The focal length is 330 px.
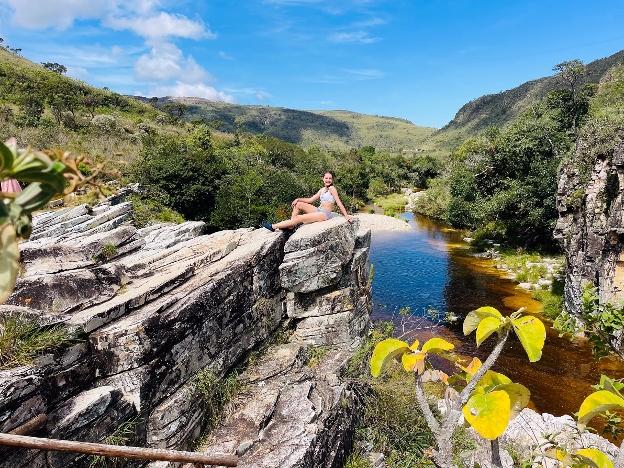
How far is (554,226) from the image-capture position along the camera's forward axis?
54.3 ft

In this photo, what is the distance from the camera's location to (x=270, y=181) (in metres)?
19.9

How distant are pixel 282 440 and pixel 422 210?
39255 mm

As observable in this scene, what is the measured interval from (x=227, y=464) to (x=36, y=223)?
10097mm

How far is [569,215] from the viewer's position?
45.2 feet

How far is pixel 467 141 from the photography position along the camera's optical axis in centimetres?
4305

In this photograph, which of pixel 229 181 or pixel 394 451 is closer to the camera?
pixel 394 451

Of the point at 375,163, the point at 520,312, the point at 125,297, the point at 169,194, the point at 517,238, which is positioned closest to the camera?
the point at 520,312

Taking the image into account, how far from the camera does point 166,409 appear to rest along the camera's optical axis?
5143 mm

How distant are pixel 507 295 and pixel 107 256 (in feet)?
58.3

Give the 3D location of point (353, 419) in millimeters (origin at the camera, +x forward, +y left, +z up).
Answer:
(6615, -830, -3755)

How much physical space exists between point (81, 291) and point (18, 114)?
32.0 meters

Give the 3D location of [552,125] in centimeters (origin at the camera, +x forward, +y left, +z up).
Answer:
(2055, -1514, 684)

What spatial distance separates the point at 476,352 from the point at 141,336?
1209 cm

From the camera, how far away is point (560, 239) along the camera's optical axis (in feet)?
47.5

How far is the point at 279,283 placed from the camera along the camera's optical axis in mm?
8299

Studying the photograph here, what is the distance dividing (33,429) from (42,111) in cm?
3712

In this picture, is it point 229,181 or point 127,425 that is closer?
point 127,425

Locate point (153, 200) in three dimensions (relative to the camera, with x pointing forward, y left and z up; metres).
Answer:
(16.26, 7.88, 1.65)

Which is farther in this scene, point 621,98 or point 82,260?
point 621,98

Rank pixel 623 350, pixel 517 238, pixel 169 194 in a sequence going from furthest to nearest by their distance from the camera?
pixel 517 238, pixel 169 194, pixel 623 350

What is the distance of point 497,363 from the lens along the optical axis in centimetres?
1192

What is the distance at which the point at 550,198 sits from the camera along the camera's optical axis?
724 inches
